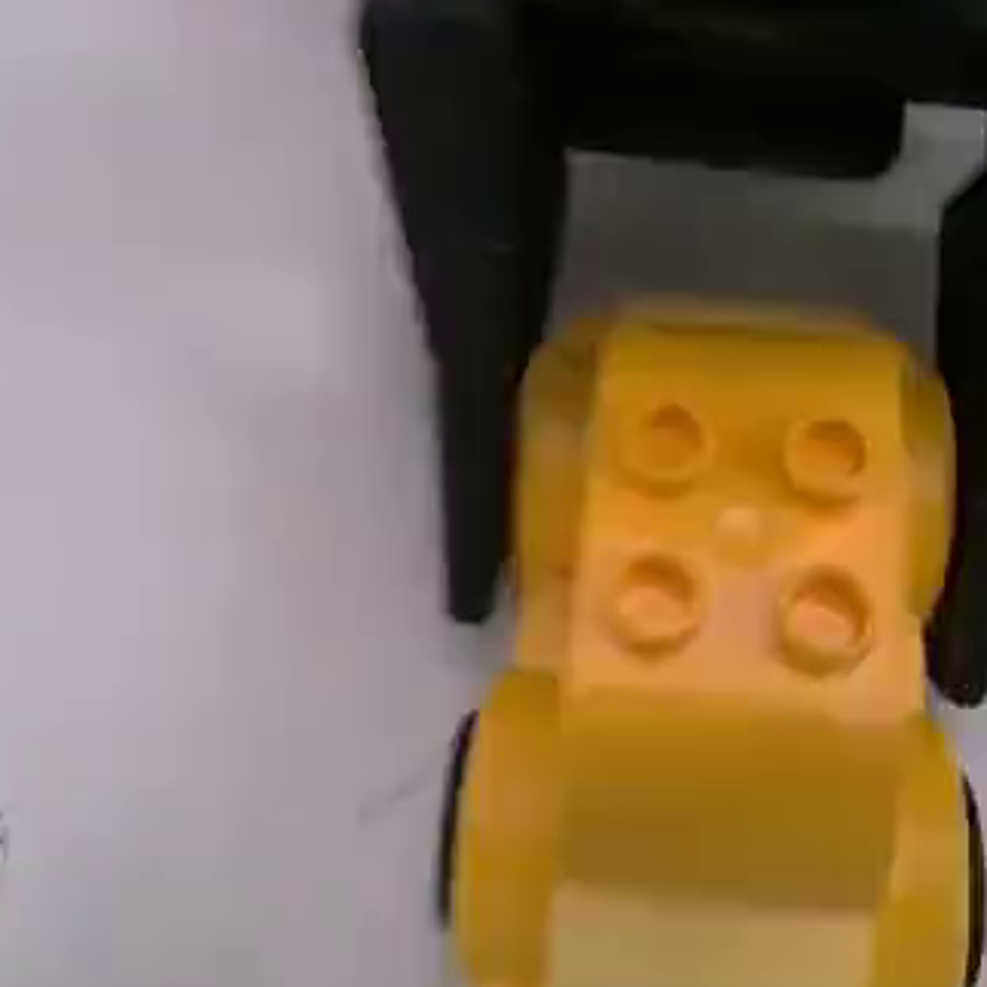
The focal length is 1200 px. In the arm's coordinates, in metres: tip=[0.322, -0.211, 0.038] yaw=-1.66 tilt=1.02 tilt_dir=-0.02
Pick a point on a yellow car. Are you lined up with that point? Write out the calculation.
Yellow car: pixel (747, 664)
Spot straight below the gripper: (574, 861)
Error right in the picture ≈ 0.020 m
Error up in the picture ≈ 0.017 m
Picture right, in the arm's axes = (cos(yaw), sin(yaw)) = (cos(-1.66), sin(-1.66)) = (-0.089, -0.996)
Picture up, in the arm's axes = (-sin(yaw), cos(yaw)) = (0.996, -0.089)
Move = error right × picture right + error up × picture up = 0.020 × (-0.089, -0.996) + 0.017 × (0.996, -0.089) = (0.015, -0.021) m
Goal = tip + move = (0.322, -0.211) + (0.015, -0.021) = (0.337, -0.232) m
Length of the move = √(0.015² + (-0.021)²) = 0.026 m
Lined up (within 0.02 m)? 0.026 ≥ 0.02, so no
